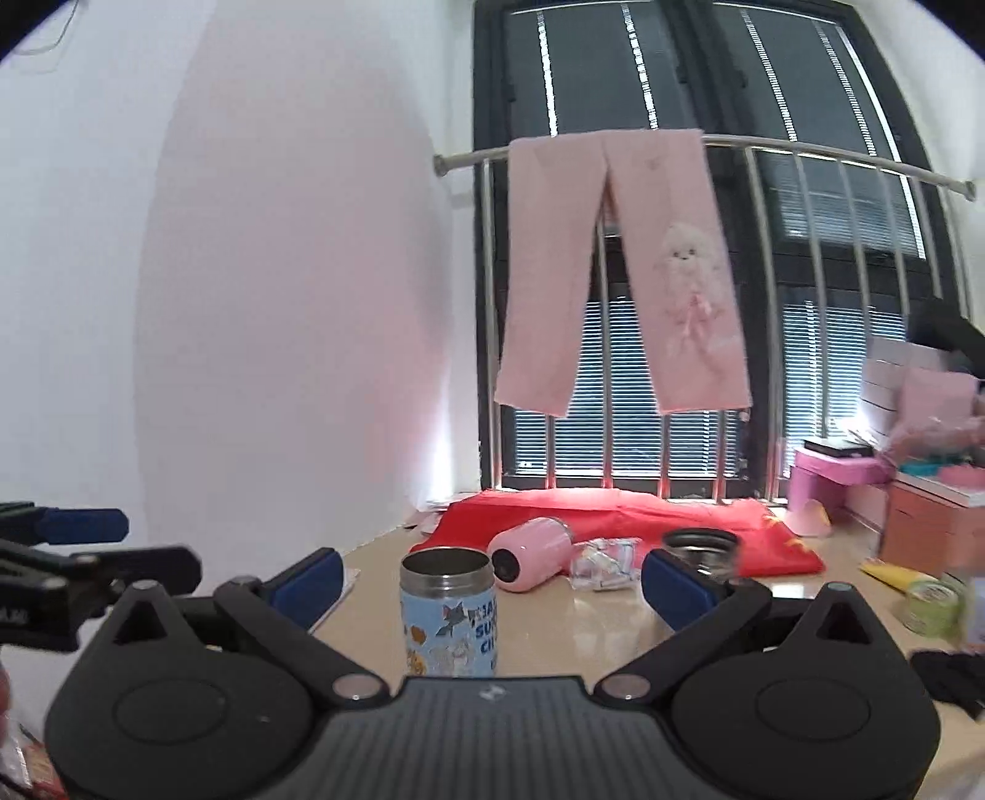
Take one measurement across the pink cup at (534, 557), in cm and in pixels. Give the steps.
Actual size ≈ 8.2 cm
Edges: (520, 525), (545, 582)
Size in the image = √((545 - 520)² + (582 - 525)²) = 62 px
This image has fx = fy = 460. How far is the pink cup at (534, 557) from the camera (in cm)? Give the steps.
Depth = focal length × actual size / size in the image = 460 × 8.2 / 62 = 60.8 cm
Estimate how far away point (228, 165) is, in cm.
43.5
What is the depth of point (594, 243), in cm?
91.9
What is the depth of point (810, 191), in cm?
82.6
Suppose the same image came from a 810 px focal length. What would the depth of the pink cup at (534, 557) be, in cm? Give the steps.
Depth = focal length × actual size / size in the image = 810 × 8.2 / 62 = 107.1 cm
